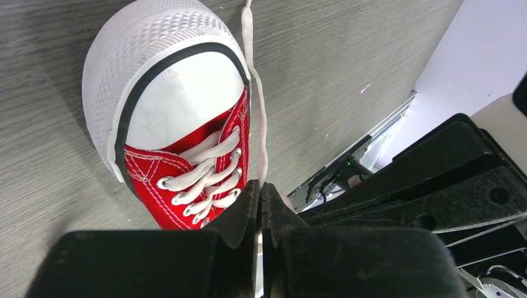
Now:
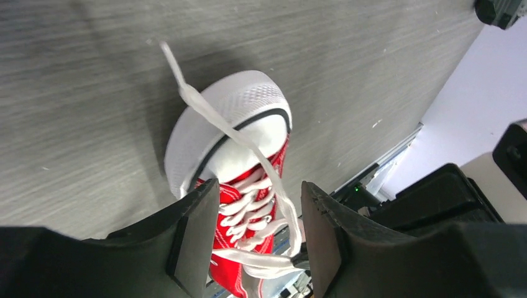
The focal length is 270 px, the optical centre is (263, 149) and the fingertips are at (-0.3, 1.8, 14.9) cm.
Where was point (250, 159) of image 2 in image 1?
[193, 117]
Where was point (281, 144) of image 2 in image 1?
[237, 98]
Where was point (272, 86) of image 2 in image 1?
[208, 15]
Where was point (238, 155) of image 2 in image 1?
[174, 110]
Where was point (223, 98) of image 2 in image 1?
[133, 26]
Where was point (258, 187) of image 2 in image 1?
[216, 154]
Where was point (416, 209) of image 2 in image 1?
[419, 170]
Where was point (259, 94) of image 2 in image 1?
[186, 22]
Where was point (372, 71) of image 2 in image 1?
[354, 22]
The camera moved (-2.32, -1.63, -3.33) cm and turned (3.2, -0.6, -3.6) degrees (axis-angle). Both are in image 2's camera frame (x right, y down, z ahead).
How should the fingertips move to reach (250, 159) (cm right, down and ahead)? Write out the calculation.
Same point in image 1: (193, 117)
Lens distortion: small
With the camera's turn undone = (193, 117) rotated by (-3.2, 0.6, 3.6) degrees = (198, 128)
Shift in x = 198 - 250 = -52 px
Pixels from centre = 198 - 263 = -65 px
Depth = (focal length * move right - pixels from centre * move ahead) / shift = (270 * (-2.32) - (-65) * (-3.33)) / (-52) = (-626.4 - 216.45) / (-52) = -842.85 / (-52) = 16.2 cm
Right of the camera = (x - centre x) * depth / focal length = (250 - 263) * 16.2 / 270 = -0.8 cm
Down from the camera = (y - centre y) * depth / focal length = (159 - 149) * 16.2 / 270 = 0.6 cm
From the fingertips = (right, down, depth) - fingertips = (-0.8, 0.6, 16.2) - (-0.3, 1.8, 14.9) = (-0.5, -1.2, 1.3) cm
Between the fingers? no
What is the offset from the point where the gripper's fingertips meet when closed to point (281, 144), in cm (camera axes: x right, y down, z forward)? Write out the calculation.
Same point in image 1: (237, 98)
Lens distortion: small
With the camera's turn undone = (237, 98) rotated by (-3.2, 0.6, 3.6) degrees = (243, 112)
Shift in x = 243 - 281 = -38 px
Pixels from centre = 243 - 263 = -20 px
Depth = (focal length * move right - pixels from centre * move ahead) / shift = (270 * (-2.32) - (-20) * (-3.33)) / (-38) = (-626.4 - 66.6) / (-38) = -693 / (-38) = 18.2 cm
Right of the camera = (x - centre x) * depth / focal length = (281 - 263) * 18.2 / 270 = 1.2 cm
Down from the camera = (y - centre y) * depth / focal length = (144 - 149) * 18.2 / 270 = -0.3 cm
From the fingertips = (right, down, depth) - fingertips = (1.2, -0.3, 18.2) - (-0.3, 1.8, 14.9) = (1.5, -2.1, 3.3) cm
Between the fingers? no
